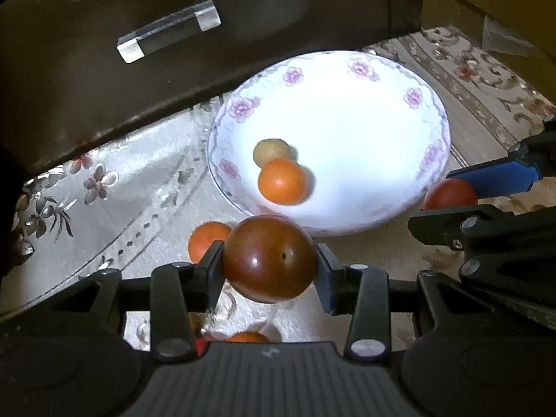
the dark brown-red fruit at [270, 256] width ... 3.7 cm
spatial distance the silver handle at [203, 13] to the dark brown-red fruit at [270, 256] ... 20.9 cm
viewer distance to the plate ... 25.5 cm
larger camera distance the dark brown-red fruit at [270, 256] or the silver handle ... the silver handle
